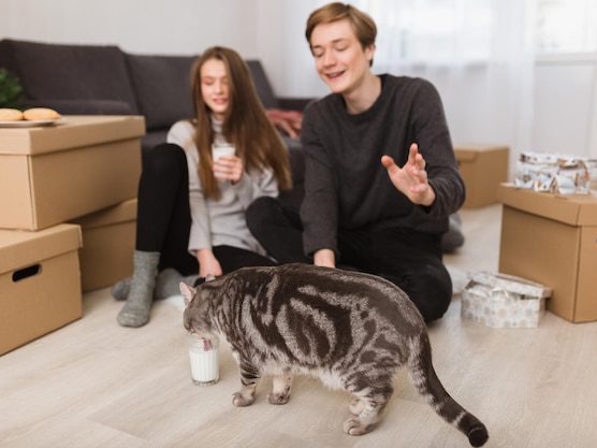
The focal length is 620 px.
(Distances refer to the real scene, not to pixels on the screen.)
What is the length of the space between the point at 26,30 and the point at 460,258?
2.40 metres

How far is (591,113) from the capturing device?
13.5 ft

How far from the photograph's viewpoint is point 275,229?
2.09 meters

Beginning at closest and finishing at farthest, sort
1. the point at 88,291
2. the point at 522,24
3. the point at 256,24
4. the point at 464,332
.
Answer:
the point at 464,332 → the point at 88,291 → the point at 522,24 → the point at 256,24

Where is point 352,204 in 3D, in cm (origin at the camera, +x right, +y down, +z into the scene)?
(18, -6, 204)

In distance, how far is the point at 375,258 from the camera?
202 centimetres

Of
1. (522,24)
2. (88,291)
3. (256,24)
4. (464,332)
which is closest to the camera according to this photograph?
(464,332)

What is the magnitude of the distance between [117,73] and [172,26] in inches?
36.0

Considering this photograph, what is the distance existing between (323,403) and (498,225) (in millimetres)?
2184

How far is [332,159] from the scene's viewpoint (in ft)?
6.67

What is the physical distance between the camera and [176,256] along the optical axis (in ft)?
7.36

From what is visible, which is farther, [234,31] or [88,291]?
[234,31]

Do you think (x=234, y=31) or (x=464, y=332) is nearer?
(x=464, y=332)

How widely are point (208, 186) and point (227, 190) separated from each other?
0.32ft

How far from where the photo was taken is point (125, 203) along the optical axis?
231 centimetres

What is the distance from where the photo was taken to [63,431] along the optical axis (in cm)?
135

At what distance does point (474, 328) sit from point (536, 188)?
575mm

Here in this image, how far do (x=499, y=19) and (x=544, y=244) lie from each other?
2536 millimetres

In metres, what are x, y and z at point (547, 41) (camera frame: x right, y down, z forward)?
(1.70, -1.25, 4.23)

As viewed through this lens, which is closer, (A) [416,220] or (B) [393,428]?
(B) [393,428]

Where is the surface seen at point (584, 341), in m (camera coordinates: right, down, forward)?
(0.85, 0.35, 1.85)

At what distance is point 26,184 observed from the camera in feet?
6.05

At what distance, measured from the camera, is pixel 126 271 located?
2.38 m
